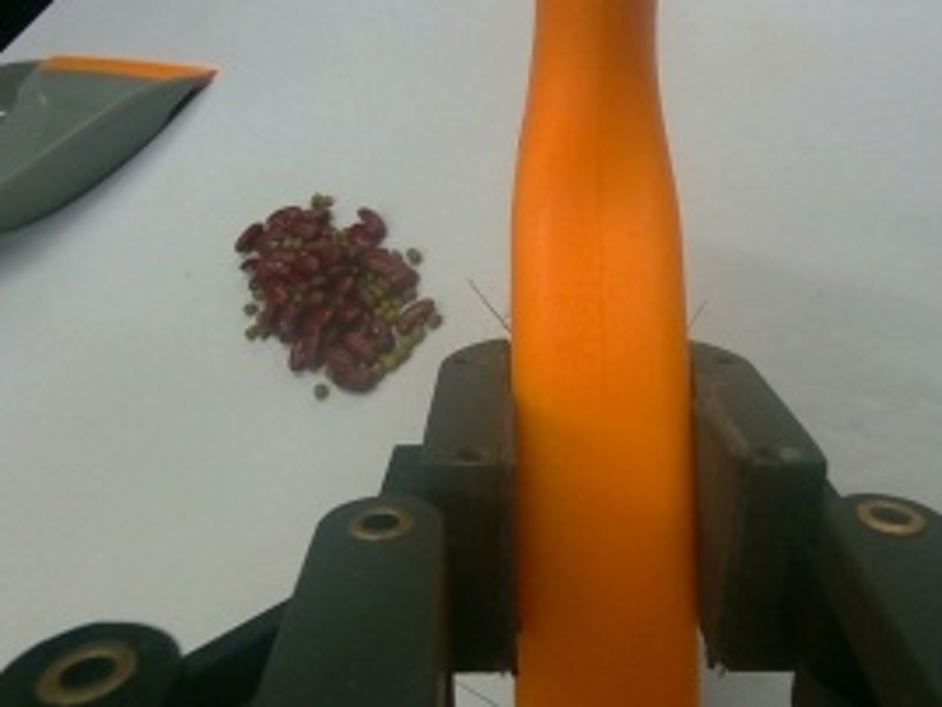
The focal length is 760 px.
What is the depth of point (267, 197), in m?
0.317
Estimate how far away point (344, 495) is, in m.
0.223
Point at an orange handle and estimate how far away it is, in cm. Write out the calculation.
Location: (604, 512)
Edges: (516, 413), (688, 412)
Apparent span = √((688 - 516)² + (413 - 412)²) = 172 px
Physical span ≈ 2.0 cm
Distance from the camera = focal length · physical span / apparent span = 760 · 2.0 / 172 = 8.8 cm
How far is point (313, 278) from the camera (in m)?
0.276
